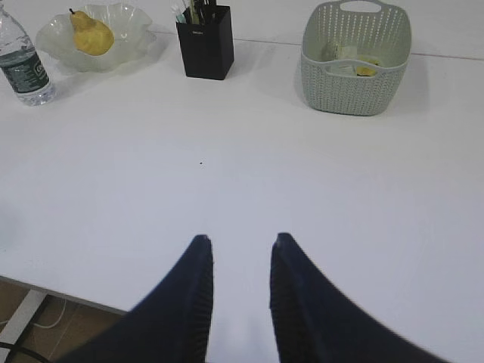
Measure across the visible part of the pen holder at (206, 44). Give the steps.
True span ≈ 9.2 cm
Opposite edges: (180, 46), (232, 41)
Apparent span = √((232 - 180)² + (46 - 41)²) = 52 px
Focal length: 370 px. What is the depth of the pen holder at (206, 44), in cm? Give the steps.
Depth = focal length · true span / apparent span = 370 · 9.2 / 52 = 65.5 cm
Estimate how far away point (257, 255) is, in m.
0.41
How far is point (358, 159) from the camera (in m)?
0.50
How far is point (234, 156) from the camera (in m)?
0.52
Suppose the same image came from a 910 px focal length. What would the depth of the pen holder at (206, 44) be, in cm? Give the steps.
Depth = focal length · true span / apparent span = 910 · 9.2 / 52 = 161.0 cm
